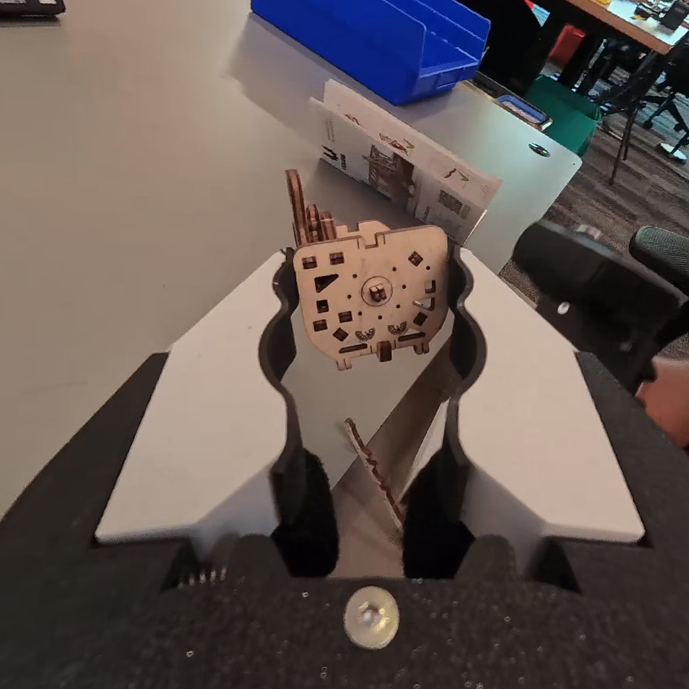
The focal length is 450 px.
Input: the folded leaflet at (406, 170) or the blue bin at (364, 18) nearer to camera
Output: The folded leaflet is in front.
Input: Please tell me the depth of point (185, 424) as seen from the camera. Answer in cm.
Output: Its depth is about 8.1cm.
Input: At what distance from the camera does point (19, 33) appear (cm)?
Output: About 40.4cm from the camera.
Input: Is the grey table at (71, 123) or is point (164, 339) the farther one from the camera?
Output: The grey table at (71, 123) is more distant.
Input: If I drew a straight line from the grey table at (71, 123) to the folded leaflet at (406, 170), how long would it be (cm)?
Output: Around 26.2cm.
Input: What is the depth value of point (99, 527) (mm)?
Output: Looks like 68mm.
